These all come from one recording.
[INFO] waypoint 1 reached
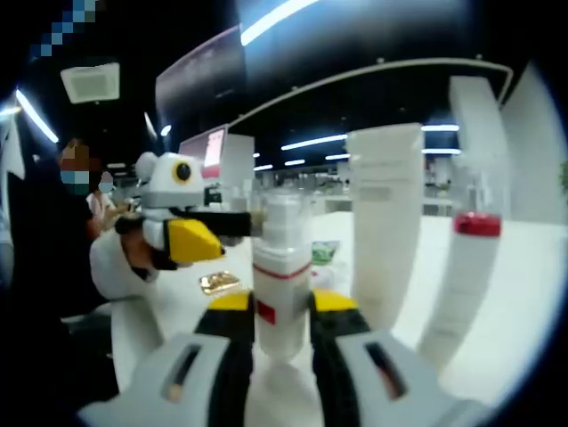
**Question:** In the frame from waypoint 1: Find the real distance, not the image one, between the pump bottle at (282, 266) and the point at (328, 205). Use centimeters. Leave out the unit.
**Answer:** 288

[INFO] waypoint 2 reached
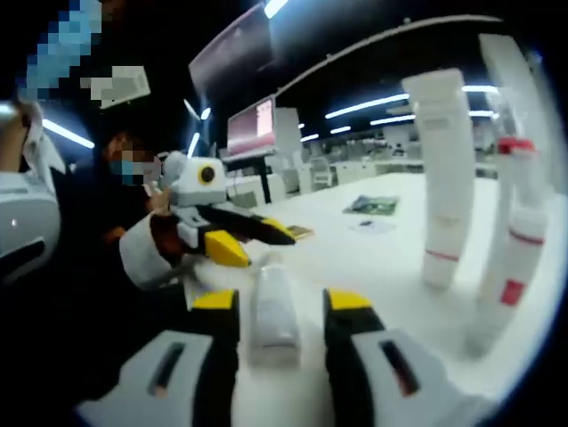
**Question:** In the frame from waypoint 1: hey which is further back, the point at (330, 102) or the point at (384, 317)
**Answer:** point at (330, 102)

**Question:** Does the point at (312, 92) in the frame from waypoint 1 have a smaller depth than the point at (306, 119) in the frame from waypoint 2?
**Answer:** yes

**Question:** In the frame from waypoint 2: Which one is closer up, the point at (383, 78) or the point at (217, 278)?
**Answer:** point at (217, 278)

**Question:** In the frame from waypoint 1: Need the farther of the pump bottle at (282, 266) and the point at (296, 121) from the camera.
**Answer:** point at (296, 121)

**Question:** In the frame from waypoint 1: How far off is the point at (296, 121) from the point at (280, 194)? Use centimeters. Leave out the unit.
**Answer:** 475

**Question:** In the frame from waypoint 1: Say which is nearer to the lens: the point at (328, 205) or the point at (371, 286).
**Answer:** point at (371, 286)

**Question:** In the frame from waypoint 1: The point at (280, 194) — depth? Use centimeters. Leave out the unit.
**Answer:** 9

